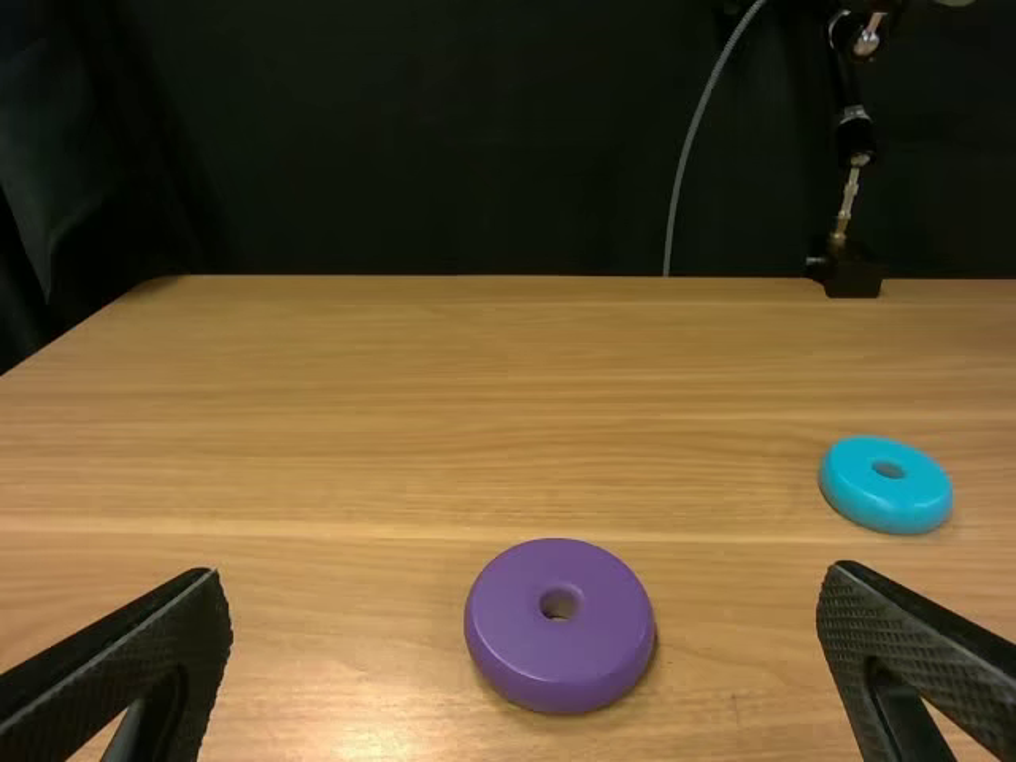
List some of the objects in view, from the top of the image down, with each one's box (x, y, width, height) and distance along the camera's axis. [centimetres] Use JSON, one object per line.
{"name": "blue ring", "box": [819, 437, 133, 98], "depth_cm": 31.1}
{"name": "purple ring", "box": [465, 538, 191, 175], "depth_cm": 24.1}

